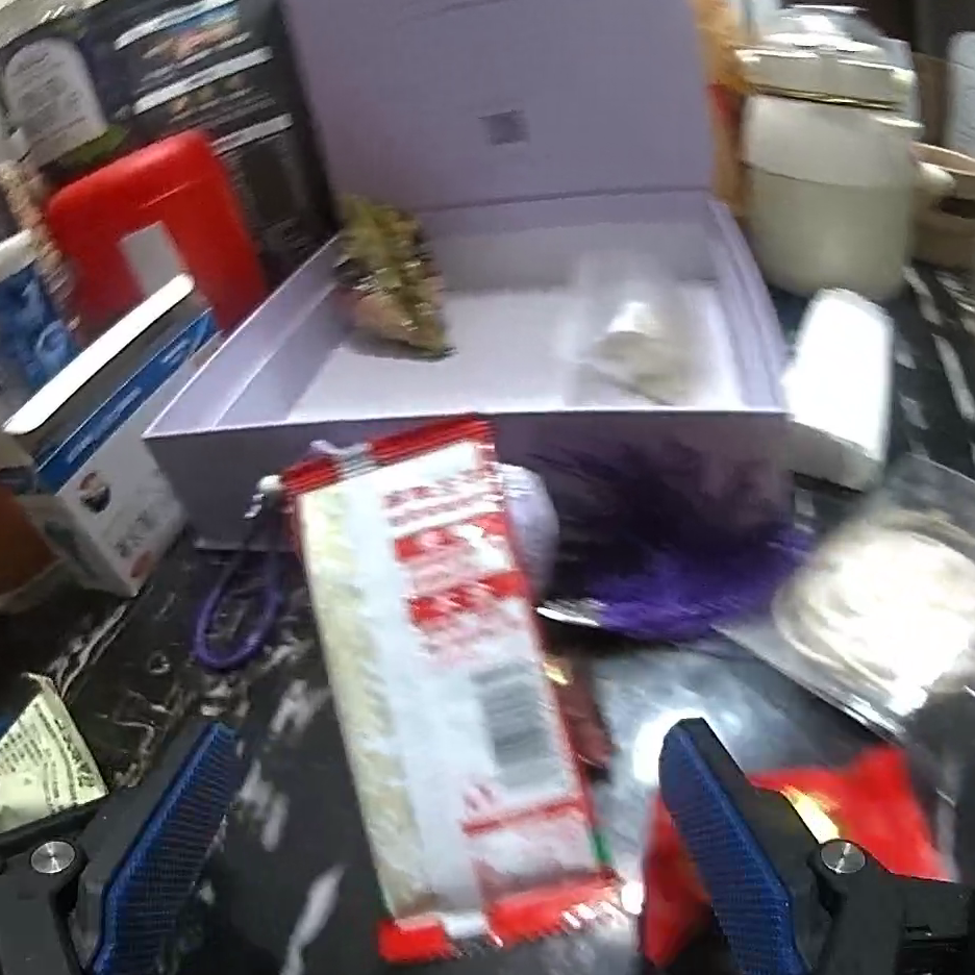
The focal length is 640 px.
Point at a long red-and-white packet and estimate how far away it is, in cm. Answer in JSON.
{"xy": [450, 700], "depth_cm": 14.8}
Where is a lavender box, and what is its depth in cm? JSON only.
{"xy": [635, 442], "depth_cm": 16.9}
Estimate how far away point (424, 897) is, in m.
0.135
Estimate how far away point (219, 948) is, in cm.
13.8
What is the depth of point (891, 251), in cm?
24.9
